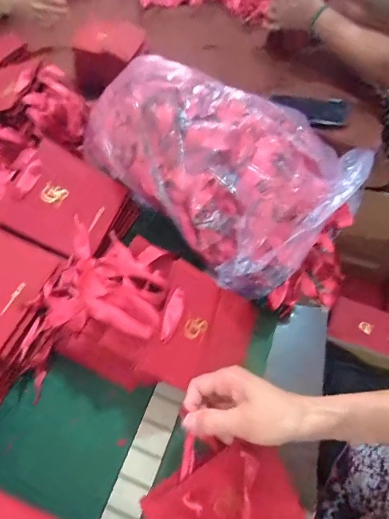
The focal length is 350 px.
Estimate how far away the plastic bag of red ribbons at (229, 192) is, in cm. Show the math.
Edges: (114, 80), (356, 209)
Actual size ≈ 39.4 cm
Size in the image = √((356 − 114)² + (209 − 80)²) = 274 px
Distance = focal length × actual size ÷ size in the image = 350 × 39.4 ÷ 274 = 50.3 cm
